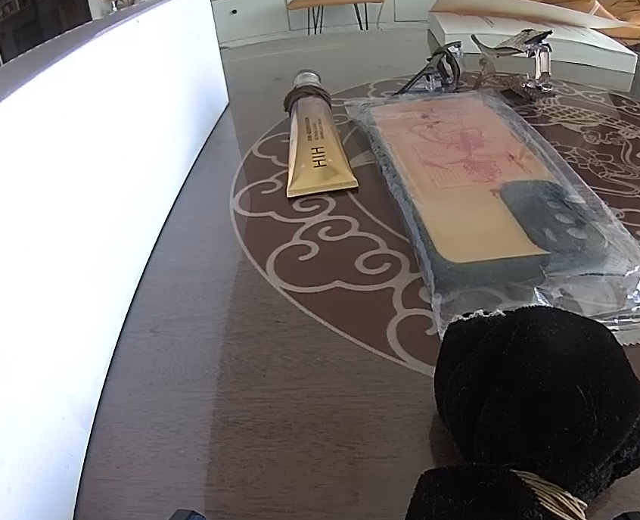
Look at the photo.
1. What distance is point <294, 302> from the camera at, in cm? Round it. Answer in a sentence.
Point <294, 302> sits 17 cm from the camera.
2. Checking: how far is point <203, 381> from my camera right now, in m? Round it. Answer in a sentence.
Measured from the camera, point <203, 381> is 0.15 m away.
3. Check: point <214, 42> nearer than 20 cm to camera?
no
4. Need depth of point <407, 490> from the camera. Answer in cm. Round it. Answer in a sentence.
The distance between the lens and point <407, 490> is 11 cm.
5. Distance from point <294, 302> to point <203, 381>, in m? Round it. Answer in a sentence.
The distance separating point <203, 381> and point <294, 302> is roughly 0.04 m.
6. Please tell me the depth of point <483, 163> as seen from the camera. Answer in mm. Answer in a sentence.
Point <483, 163> has a depth from the camera of 208 mm.
